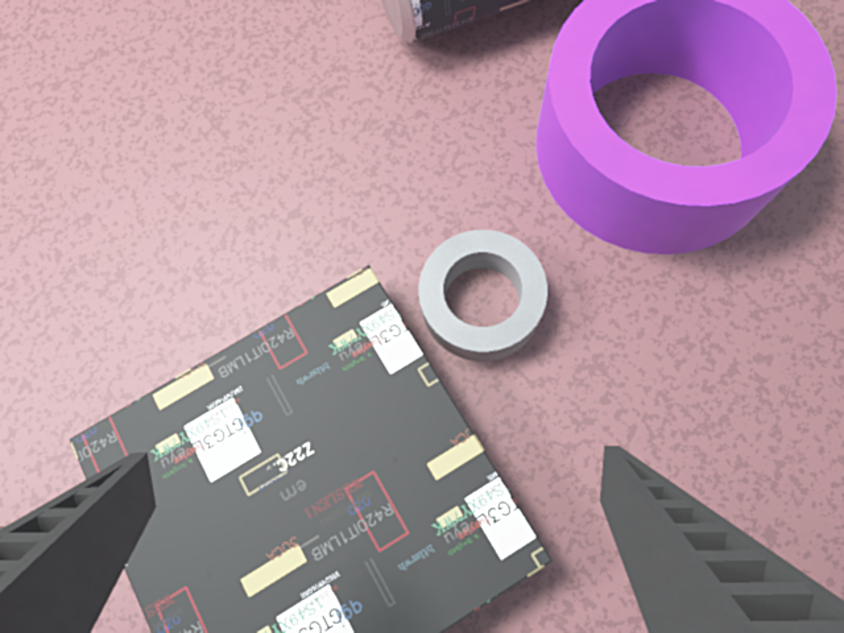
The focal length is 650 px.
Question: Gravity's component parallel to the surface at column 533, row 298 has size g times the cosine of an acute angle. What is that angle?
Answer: ~90°

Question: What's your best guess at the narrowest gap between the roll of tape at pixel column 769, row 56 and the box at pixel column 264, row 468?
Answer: ~8.8 cm

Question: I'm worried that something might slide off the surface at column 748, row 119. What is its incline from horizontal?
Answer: ~90°

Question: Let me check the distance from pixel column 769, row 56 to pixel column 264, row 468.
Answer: ~25.4 cm

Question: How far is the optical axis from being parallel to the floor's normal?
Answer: ~16°

